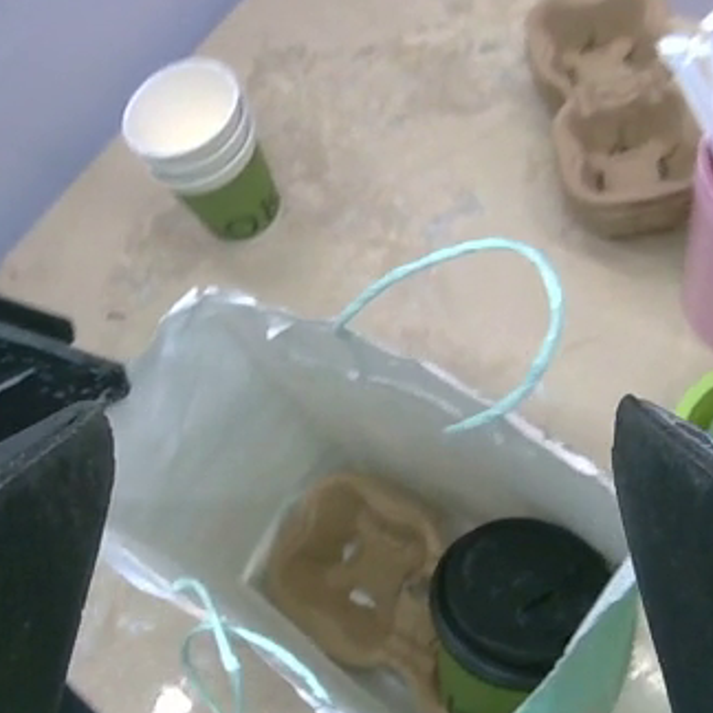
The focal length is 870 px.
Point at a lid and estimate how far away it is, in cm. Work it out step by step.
Location: (518, 586)
Opposite edges: (465, 666), (553, 524)
Apparent size = sqrt((553 - 465)^2 + (666 - 524)^2) = 167 px
Physical size ≈ 8.4 cm
Depth = focal length * physical size / apparent size = 870 * 8.4 / 167 = 43.8 cm
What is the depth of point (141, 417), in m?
0.38
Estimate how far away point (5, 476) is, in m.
0.11
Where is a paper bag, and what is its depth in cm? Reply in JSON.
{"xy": [254, 401], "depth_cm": 45.4}
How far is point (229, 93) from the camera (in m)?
0.61
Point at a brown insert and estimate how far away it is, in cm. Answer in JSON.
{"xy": [357, 549], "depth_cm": 55.2}
